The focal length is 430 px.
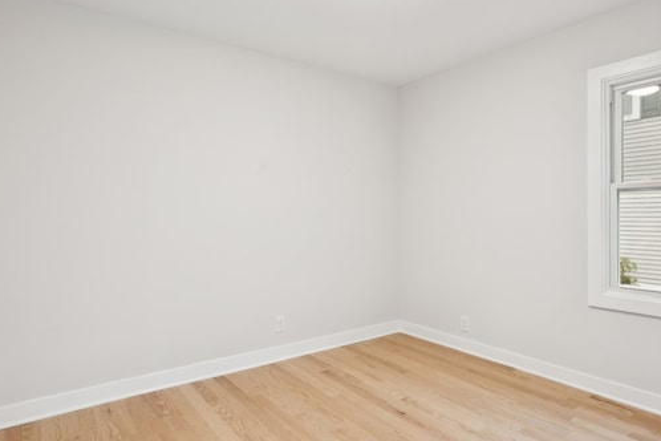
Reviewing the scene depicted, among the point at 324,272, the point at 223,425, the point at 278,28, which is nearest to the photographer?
the point at 223,425

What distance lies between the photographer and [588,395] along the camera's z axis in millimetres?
2813

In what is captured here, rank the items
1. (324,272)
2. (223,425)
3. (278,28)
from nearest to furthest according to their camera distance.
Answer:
(223,425), (278,28), (324,272)

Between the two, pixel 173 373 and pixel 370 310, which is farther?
pixel 370 310

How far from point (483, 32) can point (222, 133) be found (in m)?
2.10

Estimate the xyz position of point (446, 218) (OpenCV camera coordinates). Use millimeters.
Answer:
(1074, -19, 3907)

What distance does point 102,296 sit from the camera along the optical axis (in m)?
2.84

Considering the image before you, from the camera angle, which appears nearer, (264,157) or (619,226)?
(619,226)

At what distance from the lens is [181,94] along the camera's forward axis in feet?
10.2

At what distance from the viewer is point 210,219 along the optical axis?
326cm

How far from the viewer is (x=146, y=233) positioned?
9.82ft

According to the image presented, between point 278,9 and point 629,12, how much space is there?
7.40 feet

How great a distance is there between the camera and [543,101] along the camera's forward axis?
3134 millimetres

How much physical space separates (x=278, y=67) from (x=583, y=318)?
9.92 ft

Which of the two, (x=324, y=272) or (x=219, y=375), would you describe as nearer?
(x=219, y=375)

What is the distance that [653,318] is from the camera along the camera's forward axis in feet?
8.46

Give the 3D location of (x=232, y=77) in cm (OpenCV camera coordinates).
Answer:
(-76, -112, 336)

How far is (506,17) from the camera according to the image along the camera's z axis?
2.86 meters

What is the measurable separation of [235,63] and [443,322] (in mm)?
2883

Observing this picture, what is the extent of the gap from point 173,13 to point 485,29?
7.14 feet

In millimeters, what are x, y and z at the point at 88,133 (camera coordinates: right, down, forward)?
(-1543, -556, 2768)

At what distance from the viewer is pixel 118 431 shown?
246cm

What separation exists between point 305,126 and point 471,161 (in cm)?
148
